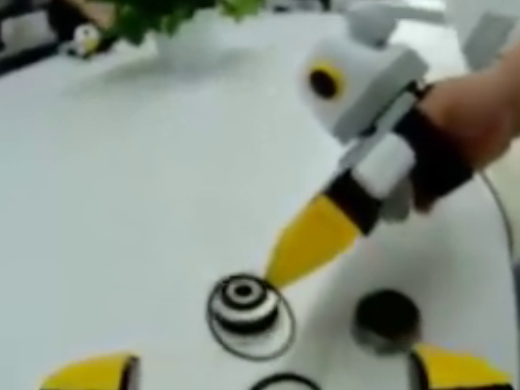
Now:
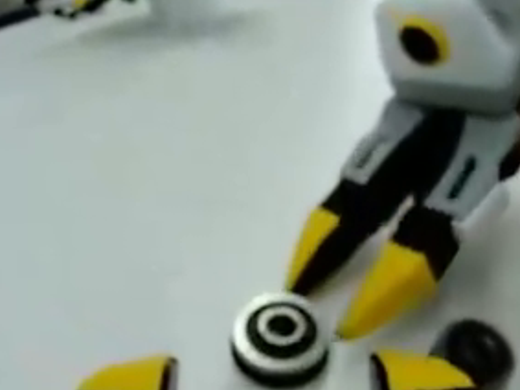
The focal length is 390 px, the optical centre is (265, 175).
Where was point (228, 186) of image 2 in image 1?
[218, 201]
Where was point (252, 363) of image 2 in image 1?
[222, 314]
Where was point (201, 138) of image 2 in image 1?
[198, 165]
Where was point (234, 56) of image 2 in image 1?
[230, 91]
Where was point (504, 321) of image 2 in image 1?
[429, 295]
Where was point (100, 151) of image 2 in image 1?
[118, 179]
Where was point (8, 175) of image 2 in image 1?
[45, 199]
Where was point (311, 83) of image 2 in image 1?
[294, 113]
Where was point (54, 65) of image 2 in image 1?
[73, 105]
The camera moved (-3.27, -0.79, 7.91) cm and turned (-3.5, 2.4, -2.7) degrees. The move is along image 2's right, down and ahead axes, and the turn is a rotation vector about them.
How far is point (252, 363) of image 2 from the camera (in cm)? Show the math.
In image 1: (222, 314)
Lens distortion: too large to triangulate
Depth by eye ≈ 14.3 cm
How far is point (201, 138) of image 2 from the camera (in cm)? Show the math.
In image 1: (198, 165)
Lens distortion: small
Without the rotation = (198, 165) rotated by (3.5, -2.4, 2.7) degrees = (182, 137)
Shift in x = 182 - 201 = -19 px
Pixels from centre = 182 - 265 = -83 px
Depth = (focal length · move right - pixels from centre · move ahead) / shift = (390 · (-3.27) - (-83) · 7.91) / (-19) = (-1275.3 - (-656.53)) / (-19) = -618.77 / (-19) = 32.6 cm
